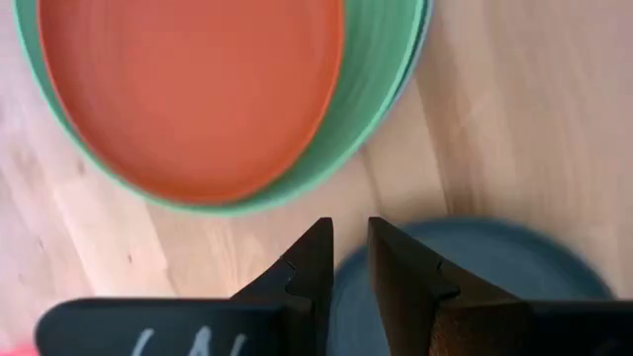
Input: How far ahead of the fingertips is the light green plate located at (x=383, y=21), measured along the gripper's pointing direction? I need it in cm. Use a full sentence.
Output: The forward offset of the light green plate located at (x=383, y=21) from the gripper's fingertips along the gripper's pointing direction is 9 cm.
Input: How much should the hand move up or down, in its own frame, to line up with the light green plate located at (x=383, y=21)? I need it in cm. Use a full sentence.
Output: The up/down move of the end effector in its own frame that lines it up with the light green plate located at (x=383, y=21) is 8 cm up.
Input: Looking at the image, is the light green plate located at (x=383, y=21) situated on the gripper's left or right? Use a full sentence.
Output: To bring the tool in line with the light green plate located at (x=383, y=21), nudge it right.
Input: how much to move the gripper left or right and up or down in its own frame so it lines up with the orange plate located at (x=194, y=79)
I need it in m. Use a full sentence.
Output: Aligning the claw with the orange plate located at (x=194, y=79) in the gripper's frame takes 0.09 m to the left and 0.05 m up.
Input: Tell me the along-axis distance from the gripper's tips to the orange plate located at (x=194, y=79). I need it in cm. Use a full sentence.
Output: Ignoring sideways offset, the orange plate located at (x=194, y=79) is ahead of the fingertips along the tool axis by 11 cm.
